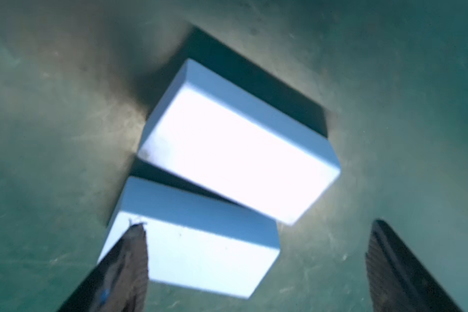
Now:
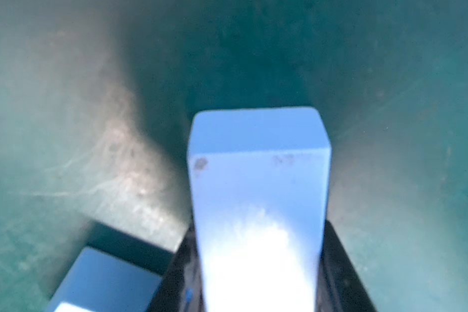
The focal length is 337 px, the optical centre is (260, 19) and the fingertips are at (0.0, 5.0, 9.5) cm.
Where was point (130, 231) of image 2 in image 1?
[157, 163]
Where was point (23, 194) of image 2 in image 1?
[76, 139]
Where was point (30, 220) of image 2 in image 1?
[84, 160]
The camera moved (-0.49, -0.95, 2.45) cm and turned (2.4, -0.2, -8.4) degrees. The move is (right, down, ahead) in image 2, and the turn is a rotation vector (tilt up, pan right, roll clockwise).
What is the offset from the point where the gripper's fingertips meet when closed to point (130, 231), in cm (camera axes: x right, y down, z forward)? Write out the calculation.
Match in image 1: (157, 163)
Lens distortion: small
With the camera's turn undone = (157, 163) rotated by (-2.4, 0.2, 8.4) degrees = (135, 163)
Shift in y = 163 - 231 = -68 px
Pixels from centre = 163 - 19 = 144 px
Depth = (focal length * move down - pixels from centre * move ahead) / shift = (337 * (-0.95) - 144 * 2.45) / (-68) = (-320.15 - 352.8) / (-68) = -672.95 / (-68) = 9.9 cm
Right of the camera ≈ -3.8 cm
Down from the camera ≈ 5.8 cm
From the fingertips = (right, down, depth) - fingertips = (-3.8, 5.8, 9.9) - (0.0, 5.0, 9.5) = (-3.8, 0.8, 0.4) cm
Is that point where the fingertips would close? maybe
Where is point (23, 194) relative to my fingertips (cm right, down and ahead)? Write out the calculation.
Match in image 1: (76, 139)
Lens distortion: small
With the camera's turn undone = (76, 139) rotated by (-2.4, 0.2, 8.4) degrees = (58, 126)
Shift in y = 126 - 194 = -68 px
Pixels from centre = 126 - 19 = 107 px
Depth = (focal length * move down - pixels from centre * move ahead) / shift = (337 * (-0.95) - 107 * 2.45) / (-68) = (-320.15 - 262.15) / (-68) = -582.3 / (-68) = 8.6 cm
Right of the camera ≈ -6.0 cm
Down from the camera ≈ 4.1 cm
From the fingertips = (right, down, depth) - fingertips = (-6.0, 4.1, 8.6) - (0.0, 5.0, 9.5) = (-6.0, -0.9, -0.9) cm
Is that point where the fingertips would close? no
